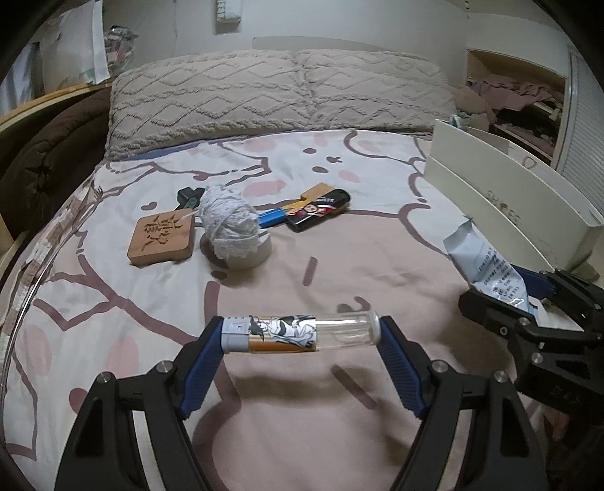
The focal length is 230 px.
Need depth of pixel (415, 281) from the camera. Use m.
0.186 m

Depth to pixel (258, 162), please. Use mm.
378 mm

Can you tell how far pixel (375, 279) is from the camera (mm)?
191 mm

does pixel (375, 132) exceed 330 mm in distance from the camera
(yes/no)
Yes

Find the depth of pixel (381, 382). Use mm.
126 mm

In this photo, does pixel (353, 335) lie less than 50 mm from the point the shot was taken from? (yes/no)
No

